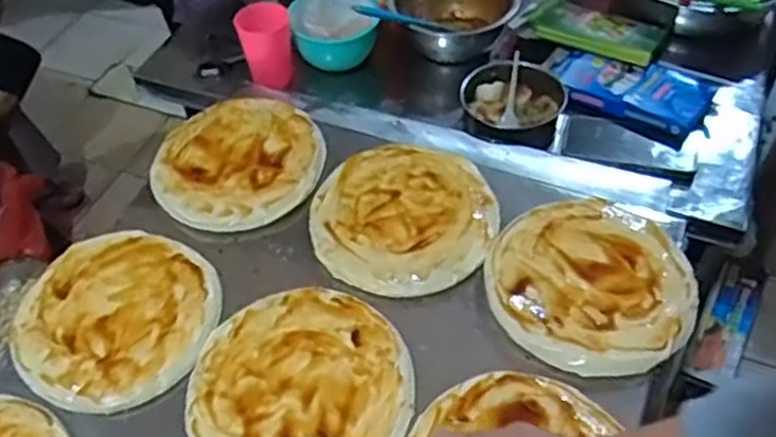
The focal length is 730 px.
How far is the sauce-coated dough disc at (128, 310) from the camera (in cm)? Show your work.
Opposite edges: (12, 321), (217, 321)
Physical size ≈ 20.6 cm
Size in pixels = 217 - 12 = 205 px
Distance = focal length × physical size / size in pixels = 730 × 20.6 / 205 = 73.4 cm
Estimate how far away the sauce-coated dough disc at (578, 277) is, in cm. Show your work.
Opposite edges: (484, 285), (697, 285)
Physical size ≈ 21.3 cm
Size in pixels = 697 - 484 = 213 px
Distance = focal length × physical size / size in pixels = 730 × 21.3 / 213 = 73.0 cm
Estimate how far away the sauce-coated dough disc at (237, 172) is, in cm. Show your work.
Opposite edges: (151, 165), (324, 165)
Physical size ≈ 20.5 cm
Size in pixels = 324 - 151 = 173 px
Distance = focal length × physical size / size in pixels = 730 × 20.5 / 173 = 86.5 cm
